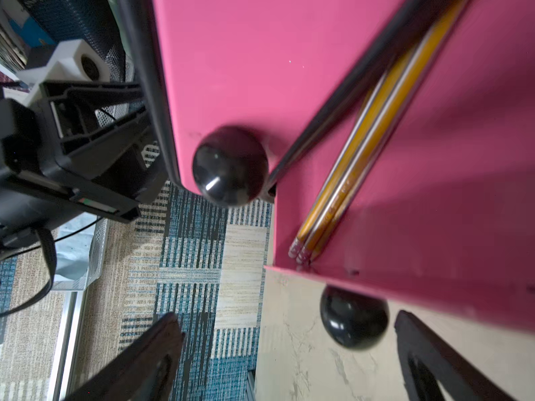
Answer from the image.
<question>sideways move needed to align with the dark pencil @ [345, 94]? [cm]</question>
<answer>Right: 1.8 cm</answer>
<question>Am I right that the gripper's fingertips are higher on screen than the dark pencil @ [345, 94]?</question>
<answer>No</answer>
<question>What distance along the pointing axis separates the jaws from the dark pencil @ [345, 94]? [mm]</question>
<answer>Approximately 17 mm</answer>
